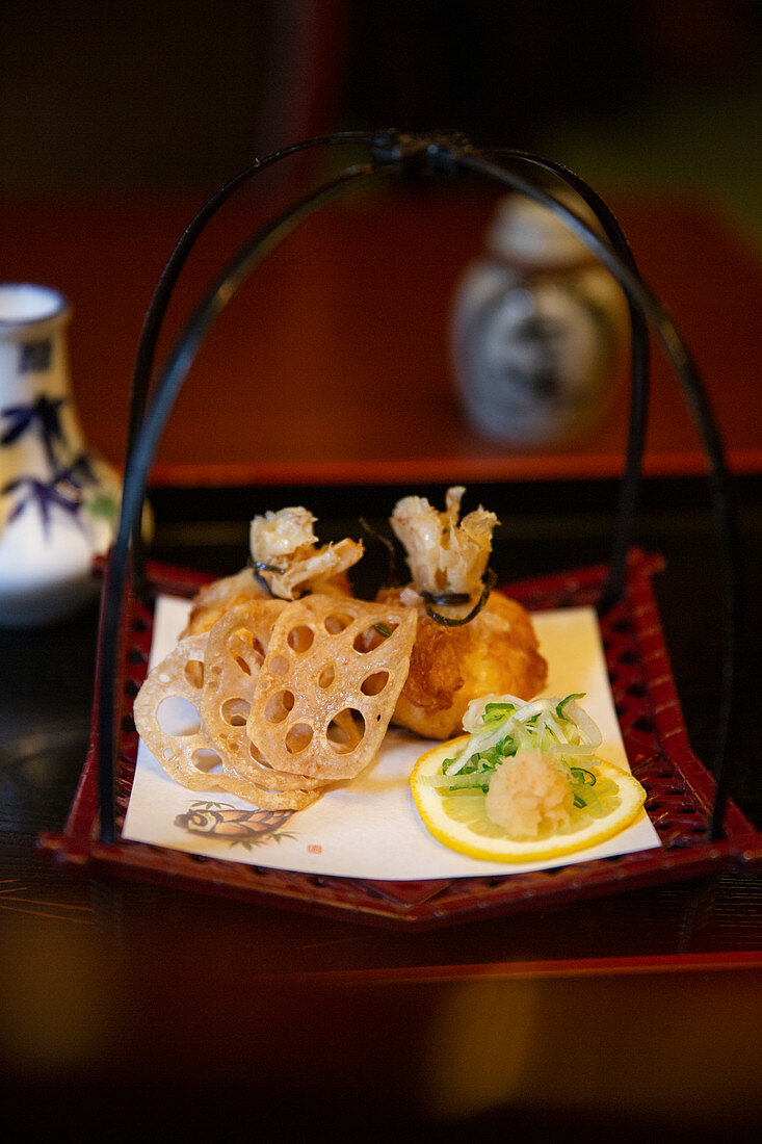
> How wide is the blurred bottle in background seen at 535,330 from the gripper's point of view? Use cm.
7.6 cm
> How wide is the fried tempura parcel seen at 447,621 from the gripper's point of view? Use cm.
4.0 cm
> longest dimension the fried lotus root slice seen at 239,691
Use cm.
4.6 cm
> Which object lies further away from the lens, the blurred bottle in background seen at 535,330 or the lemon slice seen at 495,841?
the blurred bottle in background
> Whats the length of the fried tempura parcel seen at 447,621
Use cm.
6.6 cm
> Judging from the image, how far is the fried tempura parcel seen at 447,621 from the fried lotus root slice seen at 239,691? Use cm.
6.1 cm
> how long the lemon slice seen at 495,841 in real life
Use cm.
5.8 cm
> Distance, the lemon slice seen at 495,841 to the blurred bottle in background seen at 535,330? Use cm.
34.4 cm
